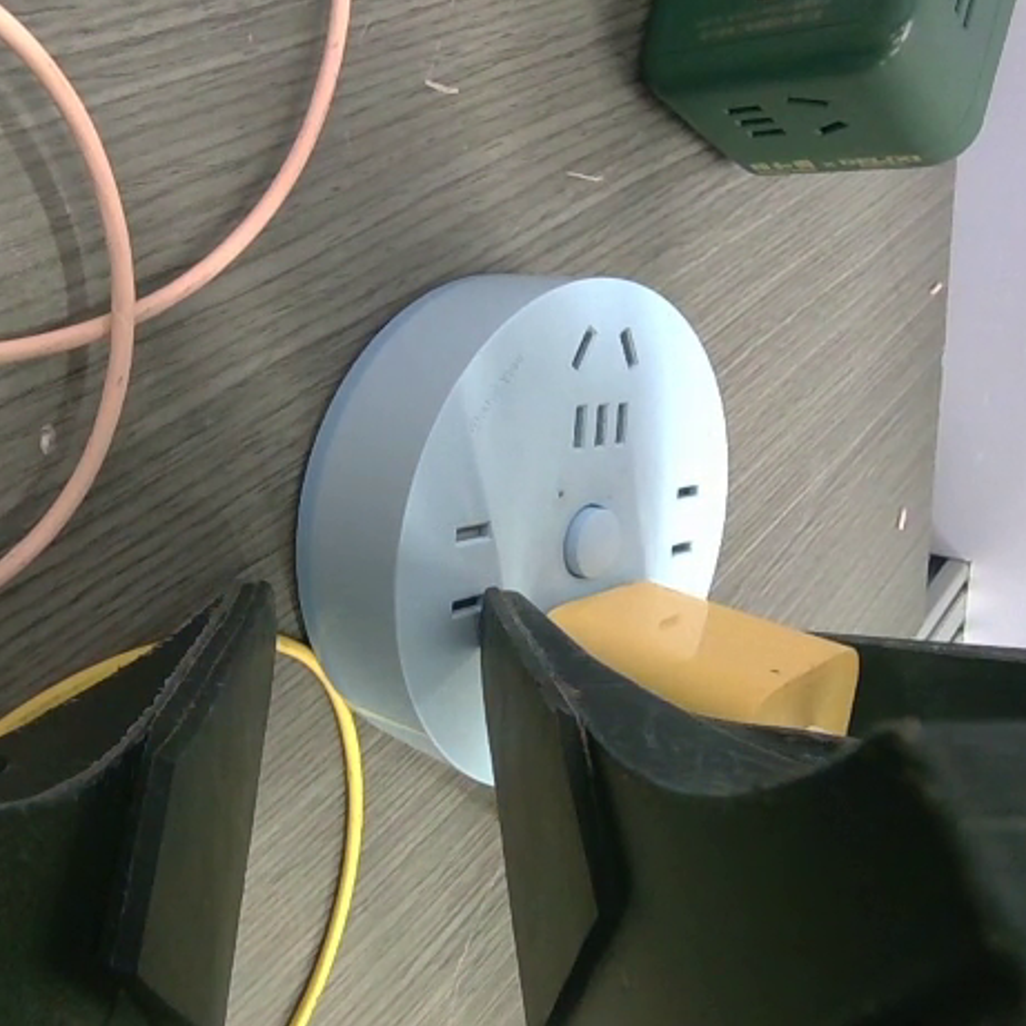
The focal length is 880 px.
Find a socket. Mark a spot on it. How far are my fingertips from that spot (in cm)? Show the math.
Where the fingertips would meet: at (369, 606), depth: about 14.9 cm
Socket: at (533, 495), depth: about 15.4 cm
Ahead = object depth - fingertip depth = 15.4 - 14.9 = 0.5 cm
Right of the fingertips: about 2.9 cm
Down from the fingertips: about -1.9 cm
Total distance = sqrt(ahead^2 + right^2 + down^2) = sqrt(0.5^2 + 2.9^2 + (-1.9)^2) = 3.5 cm
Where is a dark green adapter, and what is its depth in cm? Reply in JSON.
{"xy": [835, 50], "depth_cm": 16.5}
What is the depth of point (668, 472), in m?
0.179
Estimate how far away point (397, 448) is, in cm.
14.1
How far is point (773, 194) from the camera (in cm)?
25.1
